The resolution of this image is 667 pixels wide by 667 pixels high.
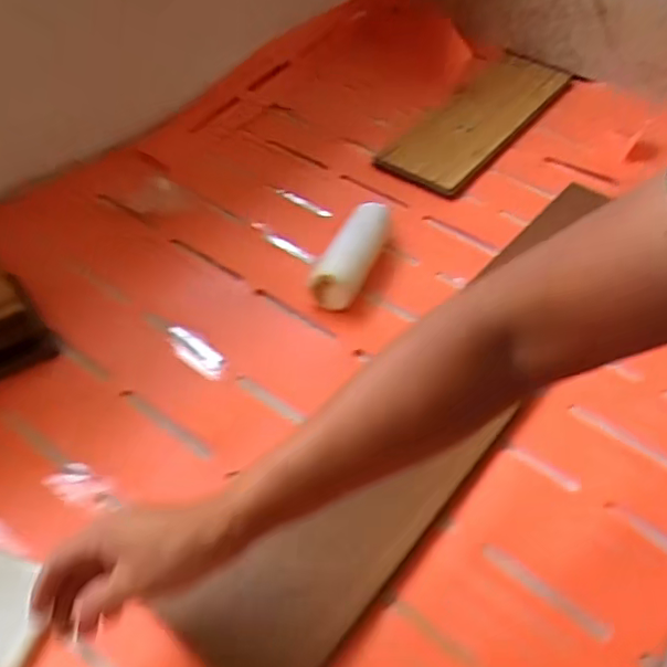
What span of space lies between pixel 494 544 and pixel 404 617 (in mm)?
115

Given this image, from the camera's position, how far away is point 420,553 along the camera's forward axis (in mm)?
590

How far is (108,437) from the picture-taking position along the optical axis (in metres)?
0.678

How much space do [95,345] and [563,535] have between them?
0.559m

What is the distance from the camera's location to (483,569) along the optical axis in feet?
1.946

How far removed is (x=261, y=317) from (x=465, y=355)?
0.439 metres

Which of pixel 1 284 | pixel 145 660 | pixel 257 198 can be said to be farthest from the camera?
pixel 257 198

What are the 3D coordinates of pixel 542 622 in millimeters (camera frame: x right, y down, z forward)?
(192, 266, 570)

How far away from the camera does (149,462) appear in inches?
26.41

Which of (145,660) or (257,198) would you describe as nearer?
(145,660)

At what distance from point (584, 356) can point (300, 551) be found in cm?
32.3

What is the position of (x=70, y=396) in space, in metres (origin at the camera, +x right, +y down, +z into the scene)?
(-0.290, 0.070, 0.682)

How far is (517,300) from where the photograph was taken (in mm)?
382

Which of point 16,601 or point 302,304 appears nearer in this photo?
point 16,601

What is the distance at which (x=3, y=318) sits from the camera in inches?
26.68

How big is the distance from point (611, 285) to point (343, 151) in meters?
0.750

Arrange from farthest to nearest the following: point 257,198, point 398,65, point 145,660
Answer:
point 398,65 > point 257,198 > point 145,660

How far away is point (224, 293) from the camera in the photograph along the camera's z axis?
0.818m

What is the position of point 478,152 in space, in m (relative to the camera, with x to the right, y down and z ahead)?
(0.240, -0.298, 1.025)

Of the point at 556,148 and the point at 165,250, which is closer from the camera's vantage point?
the point at 165,250

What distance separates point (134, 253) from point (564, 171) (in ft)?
2.256

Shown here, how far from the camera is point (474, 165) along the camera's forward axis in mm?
997

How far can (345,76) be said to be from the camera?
1120 mm
